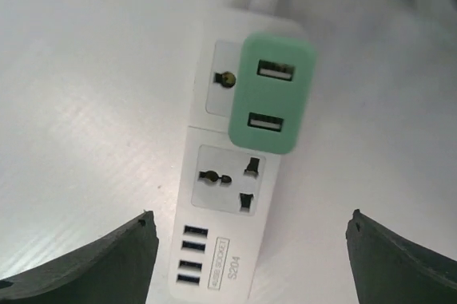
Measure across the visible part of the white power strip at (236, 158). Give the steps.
Physical size ≈ 4.7 cm
Edge pixels: (185, 149), (278, 167)
Apparent size = √((278 - 185)² + (167 - 149)²) = 95 px
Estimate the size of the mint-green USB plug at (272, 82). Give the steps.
Physical size ≈ 3.9 cm
Edge pixels: (260, 150), (281, 37)
Apparent size = √((281 - 260)² + (150 - 37)²) = 115 px
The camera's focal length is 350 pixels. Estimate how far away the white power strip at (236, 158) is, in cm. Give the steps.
Depth = focal length × physical size / apparent size = 350 × 4.7 / 95 = 17.3 cm
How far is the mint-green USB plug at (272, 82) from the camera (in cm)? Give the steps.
Depth = focal length × physical size / apparent size = 350 × 3.9 / 115 = 11.9 cm
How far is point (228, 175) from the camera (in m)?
0.176
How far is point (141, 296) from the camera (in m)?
0.127
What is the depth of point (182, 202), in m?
0.180
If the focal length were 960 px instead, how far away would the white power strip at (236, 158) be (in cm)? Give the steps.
Depth = focal length × physical size / apparent size = 960 × 4.7 / 95 = 47.5 cm
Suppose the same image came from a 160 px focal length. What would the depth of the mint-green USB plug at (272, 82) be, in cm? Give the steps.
Depth = focal length × physical size / apparent size = 160 × 3.9 / 115 = 5.4 cm
